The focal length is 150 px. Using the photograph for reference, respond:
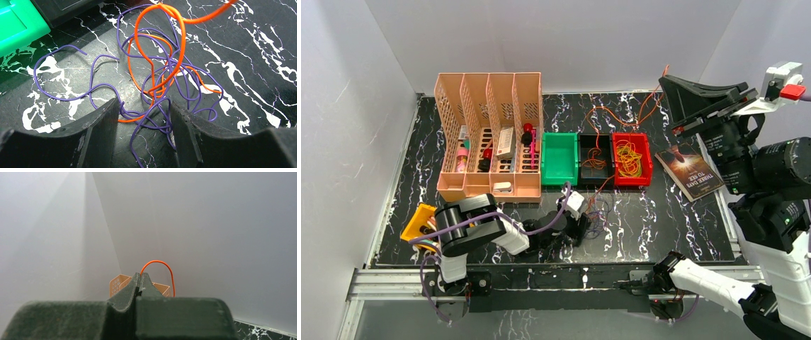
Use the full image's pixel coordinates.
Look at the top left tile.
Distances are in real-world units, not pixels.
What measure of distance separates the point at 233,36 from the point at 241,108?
0.102 m

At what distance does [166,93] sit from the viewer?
6.49 inches

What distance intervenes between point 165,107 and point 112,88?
2.31 inches

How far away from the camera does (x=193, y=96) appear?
0.169 metres

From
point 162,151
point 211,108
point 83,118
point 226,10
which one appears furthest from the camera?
point 226,10

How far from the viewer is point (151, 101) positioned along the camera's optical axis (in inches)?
6.27

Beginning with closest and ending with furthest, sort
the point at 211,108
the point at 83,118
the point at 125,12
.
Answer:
1. the point at 83,118
2. the point at 211,108
3. the point at 125,12

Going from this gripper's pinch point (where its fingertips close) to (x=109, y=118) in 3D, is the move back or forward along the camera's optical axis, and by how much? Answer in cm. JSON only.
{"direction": "back", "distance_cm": 3.9}

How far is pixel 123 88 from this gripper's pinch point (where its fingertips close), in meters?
0.027

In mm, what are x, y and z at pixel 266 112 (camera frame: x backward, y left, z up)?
(-178, -144, -32)

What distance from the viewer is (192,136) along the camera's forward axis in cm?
7.7

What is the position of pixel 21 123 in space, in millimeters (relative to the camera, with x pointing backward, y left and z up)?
(-133, 110, -34)

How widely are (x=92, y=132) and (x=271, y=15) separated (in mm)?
307

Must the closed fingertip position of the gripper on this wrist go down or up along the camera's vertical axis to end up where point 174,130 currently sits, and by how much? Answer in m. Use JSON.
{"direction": "down", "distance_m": 0.019}

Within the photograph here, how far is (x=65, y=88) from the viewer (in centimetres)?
14.9

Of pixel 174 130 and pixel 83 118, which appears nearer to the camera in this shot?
pixel 83 118

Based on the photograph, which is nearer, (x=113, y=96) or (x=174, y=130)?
(x=174, y=130)

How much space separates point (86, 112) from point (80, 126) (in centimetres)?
6.7

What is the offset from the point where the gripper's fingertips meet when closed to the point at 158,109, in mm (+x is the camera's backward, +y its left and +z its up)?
(-8, -16, -7)

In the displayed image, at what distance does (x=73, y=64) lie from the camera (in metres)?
0.158

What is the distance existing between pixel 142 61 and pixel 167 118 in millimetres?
68

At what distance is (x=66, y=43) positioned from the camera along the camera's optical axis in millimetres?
165

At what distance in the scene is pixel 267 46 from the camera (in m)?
0.214

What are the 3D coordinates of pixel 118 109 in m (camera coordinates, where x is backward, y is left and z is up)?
(-0.144, 0.026, -0.023)

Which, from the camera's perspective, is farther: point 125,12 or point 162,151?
point 125,12

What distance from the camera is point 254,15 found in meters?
0.230

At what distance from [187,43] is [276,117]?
139mm
